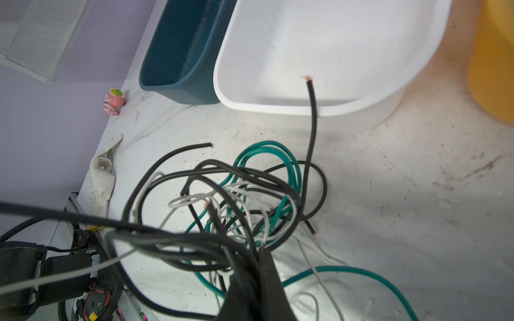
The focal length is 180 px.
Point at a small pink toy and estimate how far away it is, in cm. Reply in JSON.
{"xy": [115, 97], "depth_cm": 44.5}
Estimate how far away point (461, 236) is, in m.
0.109
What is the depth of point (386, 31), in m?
0.161
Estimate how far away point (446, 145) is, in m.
0.123
